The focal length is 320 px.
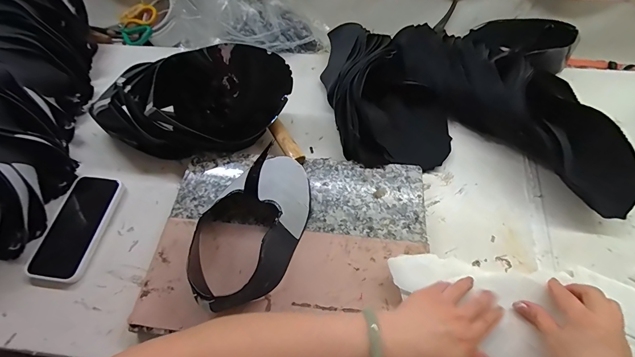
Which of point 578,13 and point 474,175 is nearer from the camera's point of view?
point 474,175

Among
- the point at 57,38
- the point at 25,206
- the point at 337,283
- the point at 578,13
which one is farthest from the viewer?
the point at 578,13

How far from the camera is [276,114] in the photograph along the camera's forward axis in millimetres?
531

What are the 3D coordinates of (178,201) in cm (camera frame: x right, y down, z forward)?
(-21.2, 3.5, 49.0)

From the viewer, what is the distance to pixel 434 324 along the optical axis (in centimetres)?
33.9

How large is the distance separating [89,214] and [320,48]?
60.9 cm

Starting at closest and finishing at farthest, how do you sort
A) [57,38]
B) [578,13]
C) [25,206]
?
[25,206]
[57,38]
[578,13]

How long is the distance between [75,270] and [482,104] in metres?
0.683

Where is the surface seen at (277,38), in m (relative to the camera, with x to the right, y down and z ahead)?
(-0.084, -0.293, 0.674)

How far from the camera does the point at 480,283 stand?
1.391ft

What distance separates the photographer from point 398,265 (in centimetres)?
40.2

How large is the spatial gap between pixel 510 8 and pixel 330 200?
1.889 feet

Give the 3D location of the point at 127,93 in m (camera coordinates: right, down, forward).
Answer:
(-0.291, -0.130, 0.492)

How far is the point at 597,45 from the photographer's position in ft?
2.271

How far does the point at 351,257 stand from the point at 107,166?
17.12 inches

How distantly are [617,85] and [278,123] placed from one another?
0.676 meters

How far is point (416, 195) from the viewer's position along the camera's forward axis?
49.0 cm

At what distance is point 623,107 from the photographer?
1.937 ft

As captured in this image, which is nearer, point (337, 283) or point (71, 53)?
point (337, 283)

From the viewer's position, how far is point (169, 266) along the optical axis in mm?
438

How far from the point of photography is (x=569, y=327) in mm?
344

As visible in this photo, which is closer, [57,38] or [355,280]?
[355,280]

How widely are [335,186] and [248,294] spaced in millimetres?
206
